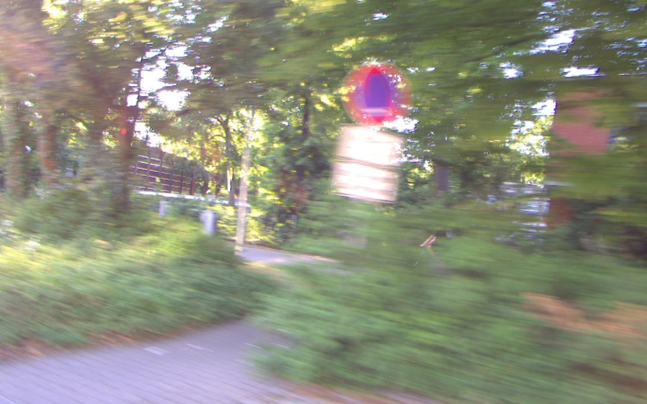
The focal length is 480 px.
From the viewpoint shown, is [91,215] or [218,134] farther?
[218,134]

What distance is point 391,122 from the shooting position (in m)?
4.80

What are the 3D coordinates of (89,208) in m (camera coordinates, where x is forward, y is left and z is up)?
(9.54, 4.54, -0.13)

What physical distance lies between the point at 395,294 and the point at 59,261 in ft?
14.3

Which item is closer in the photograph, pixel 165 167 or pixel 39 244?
pixel 39 244

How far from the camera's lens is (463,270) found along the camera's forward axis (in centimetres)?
534

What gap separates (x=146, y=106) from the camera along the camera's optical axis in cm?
1020

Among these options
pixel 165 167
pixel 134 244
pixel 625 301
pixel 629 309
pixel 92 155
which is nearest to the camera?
pixel 625 301

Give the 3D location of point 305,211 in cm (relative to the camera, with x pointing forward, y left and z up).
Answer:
(2111, 76, -45)

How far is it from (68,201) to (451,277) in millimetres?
9224

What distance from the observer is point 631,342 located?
347 cm

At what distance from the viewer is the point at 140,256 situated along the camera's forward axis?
8.07 m

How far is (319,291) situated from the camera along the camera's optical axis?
15.5ft

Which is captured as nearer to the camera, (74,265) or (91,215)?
(74,265)

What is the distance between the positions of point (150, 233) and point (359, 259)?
12.3 metres

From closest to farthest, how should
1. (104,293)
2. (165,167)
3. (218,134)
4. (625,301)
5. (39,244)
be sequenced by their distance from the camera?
1. (625,301)
2. (104,293)
3. (39,244)
4. (218,134)
5. (165,167)

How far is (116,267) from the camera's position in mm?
6662

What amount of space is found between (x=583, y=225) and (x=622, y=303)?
41.2 feet

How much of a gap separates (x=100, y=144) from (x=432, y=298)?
291 inches

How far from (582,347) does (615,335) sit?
0.24 metres

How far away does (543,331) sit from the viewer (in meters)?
4.23

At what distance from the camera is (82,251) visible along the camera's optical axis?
298 inches

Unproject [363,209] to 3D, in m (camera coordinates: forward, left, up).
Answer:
(3.95, -0.33, -0.06)
